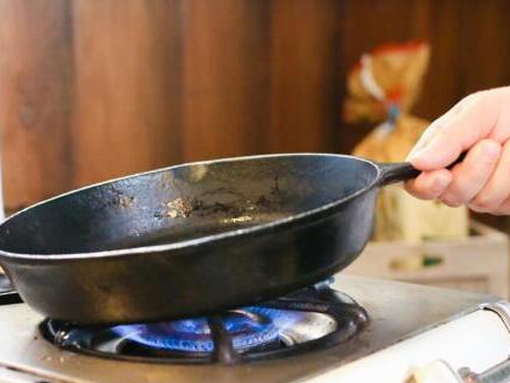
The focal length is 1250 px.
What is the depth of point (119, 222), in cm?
93.2
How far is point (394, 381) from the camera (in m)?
0.76
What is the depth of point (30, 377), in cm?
77.0
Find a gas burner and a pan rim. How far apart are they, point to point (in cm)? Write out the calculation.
Gas burner: at (224, 332), depth ~ 77.6 cm
Pan rim: at (189, 241), depth ~ 72.3 cm
Offset in the image plane ~ 6.0 cm
Depth offset = 77.6 - 72.3 = 5.3 cm
Total distance = sqrt(offset in the image plane**2 + depth offset**2) = sqrt(6.0**2 + 5.3**2) = 8.0 cm
